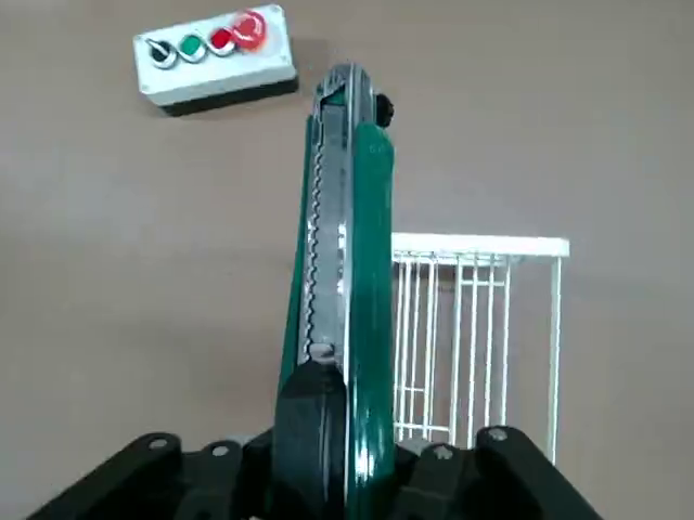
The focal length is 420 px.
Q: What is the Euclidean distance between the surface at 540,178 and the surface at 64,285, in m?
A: 0.59 meters
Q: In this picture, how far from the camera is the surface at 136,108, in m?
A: 0.53 meters
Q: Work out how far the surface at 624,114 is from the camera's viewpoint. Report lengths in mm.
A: 481 millimeters
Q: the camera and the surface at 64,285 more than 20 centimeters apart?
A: Yes
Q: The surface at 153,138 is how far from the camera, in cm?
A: 52 centimeters
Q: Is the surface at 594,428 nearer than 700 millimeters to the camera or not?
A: Yes
